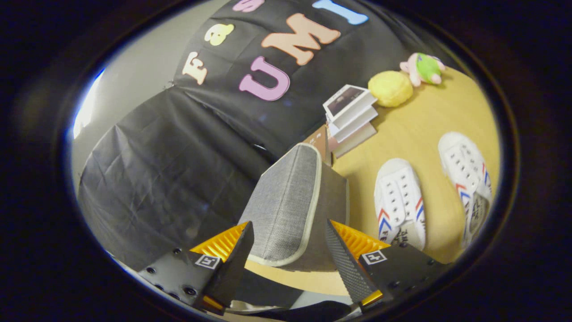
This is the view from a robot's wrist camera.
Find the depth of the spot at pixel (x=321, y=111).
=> Its depth is about 0.859m.
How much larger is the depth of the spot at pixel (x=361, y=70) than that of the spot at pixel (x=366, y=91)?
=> Estimated 0.205m.
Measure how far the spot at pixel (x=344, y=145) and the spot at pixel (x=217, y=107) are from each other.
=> Roughly 1.078m in a straight line.
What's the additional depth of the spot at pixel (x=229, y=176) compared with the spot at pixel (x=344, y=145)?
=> Approximately 0.467m.
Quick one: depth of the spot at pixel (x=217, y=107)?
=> Estimated at 1.023m.
